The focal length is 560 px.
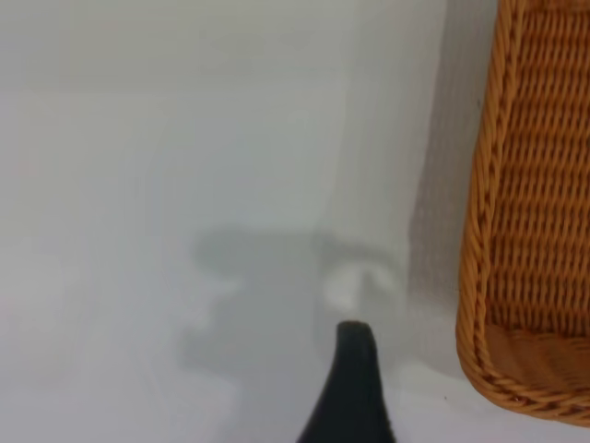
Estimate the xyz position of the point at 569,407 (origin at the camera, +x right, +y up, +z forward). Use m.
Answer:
(0.056, -0.037, 0.119)

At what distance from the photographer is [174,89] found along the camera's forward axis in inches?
16.08

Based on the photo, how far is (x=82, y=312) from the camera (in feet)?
1.29

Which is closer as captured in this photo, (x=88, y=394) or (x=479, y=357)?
(x=479, y=357)

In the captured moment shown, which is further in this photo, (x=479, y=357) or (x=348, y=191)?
(x=348, y=191)

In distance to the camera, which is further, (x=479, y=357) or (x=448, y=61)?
(x=448, y=61)

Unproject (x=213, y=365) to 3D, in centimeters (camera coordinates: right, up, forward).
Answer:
(-6.0, -9.5, 38.9)

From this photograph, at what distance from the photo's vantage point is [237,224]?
1.307ft

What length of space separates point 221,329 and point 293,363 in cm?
5.5

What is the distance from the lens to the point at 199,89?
408 mm

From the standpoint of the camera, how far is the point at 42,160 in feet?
1.32

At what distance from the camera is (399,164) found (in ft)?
1.32

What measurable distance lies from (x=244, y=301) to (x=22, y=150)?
7.51 inches

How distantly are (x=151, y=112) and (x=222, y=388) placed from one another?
0.659ft

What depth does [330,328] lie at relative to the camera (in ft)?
1.28

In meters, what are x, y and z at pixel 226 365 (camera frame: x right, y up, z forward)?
(-0.051, -0.095, 0.389)

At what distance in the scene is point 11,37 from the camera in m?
0.41

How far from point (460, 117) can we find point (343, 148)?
86 mm

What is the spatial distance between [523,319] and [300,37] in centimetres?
24.8

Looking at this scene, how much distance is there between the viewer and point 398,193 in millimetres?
400
